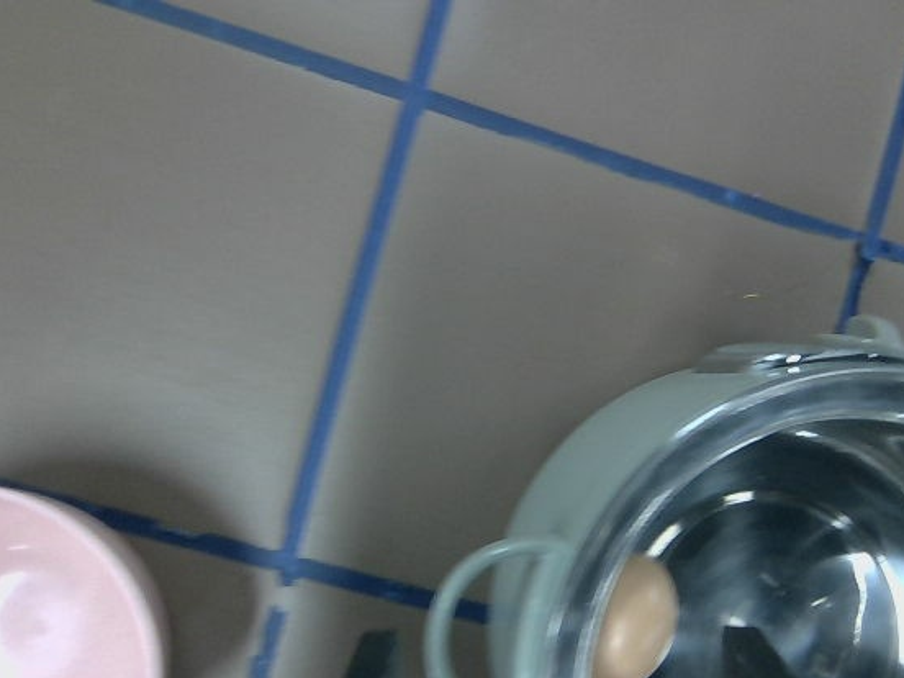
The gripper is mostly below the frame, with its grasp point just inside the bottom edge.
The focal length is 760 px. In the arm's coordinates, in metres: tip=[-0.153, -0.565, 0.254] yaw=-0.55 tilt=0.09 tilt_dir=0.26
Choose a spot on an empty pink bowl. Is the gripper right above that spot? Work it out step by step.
Empty pink bowl: pixel (43, 631)
Going straight down, the gripper lands at: (493, 484)
Gap right in the picture ≈ -0.217 m
Gap up in the picture ≈ -0.061 m
Picture right, in the arm's axes = (cos(yaw), sin(yaw)) = (cos(-0.55), sin(-0.55)) = (0.853, -0.523)
Picture up, in the arm's axes = (-sin(yaw), cos(yaw)) = (0.523, 0.853)
Move = gap right × picture right + gap up × picture up = -0.217 × (0.853, -0.523) + (-0.061) × (0.523, 0.853) = (-0.217, 0.061) m
Goal = tip + move = (-0.153, -0.565) + (-0.217, 0.061) = (-0.370, -0.504) m
Distance to move = √((-0.217)² + 0.061²) = 0.225 m
Lined up (within 0.02 m)? 0.225 ≥ 0.02, so no
